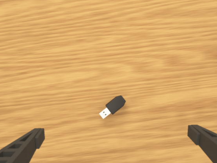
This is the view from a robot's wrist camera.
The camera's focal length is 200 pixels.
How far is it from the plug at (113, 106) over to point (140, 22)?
~4.4 inches

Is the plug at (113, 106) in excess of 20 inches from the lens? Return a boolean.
False

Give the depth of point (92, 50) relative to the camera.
~10.1 inches

